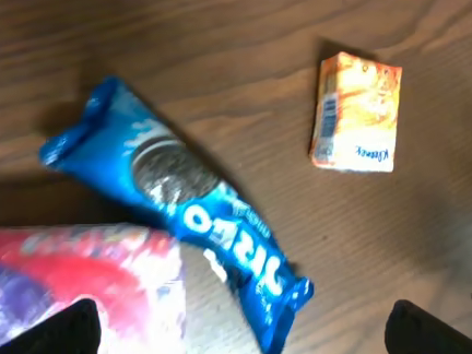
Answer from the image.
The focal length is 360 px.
Say the orange box at [353, 142] is blown leftward. Does it drift toward the middle or the edge of the image?
Options: the middle | the edge
=> the middle
The orange box at [353, 142] gets reached by a sideways scan starting at the image centre if the scan goes which way, left or right?
Options: left | right
=> right
